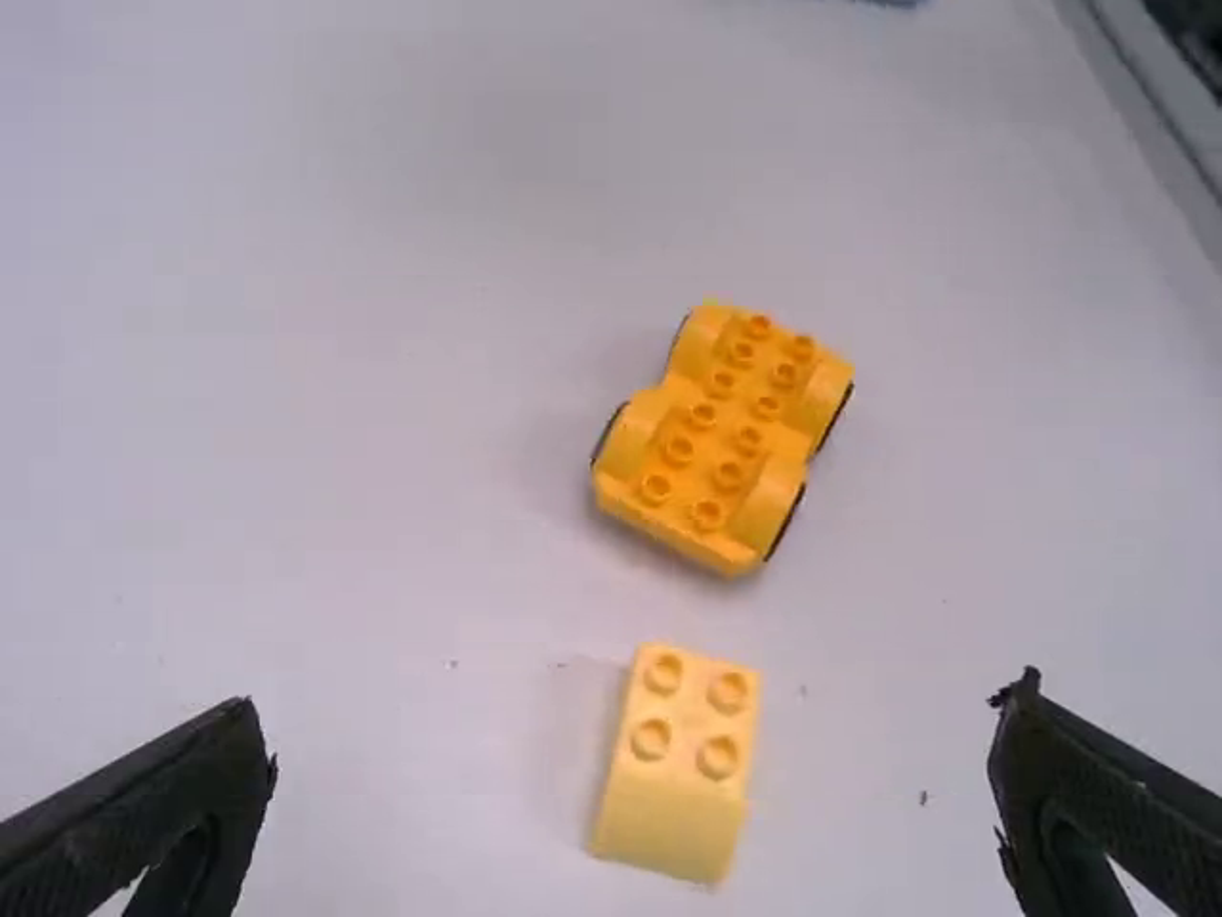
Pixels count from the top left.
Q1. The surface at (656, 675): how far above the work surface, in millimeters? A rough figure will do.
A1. 23

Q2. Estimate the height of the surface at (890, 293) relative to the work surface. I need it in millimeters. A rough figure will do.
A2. 0

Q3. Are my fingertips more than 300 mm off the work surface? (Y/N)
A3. N

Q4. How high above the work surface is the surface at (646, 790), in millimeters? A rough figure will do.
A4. 20

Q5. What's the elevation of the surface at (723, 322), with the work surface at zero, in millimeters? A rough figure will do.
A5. 31

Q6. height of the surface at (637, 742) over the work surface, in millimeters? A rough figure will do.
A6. 22

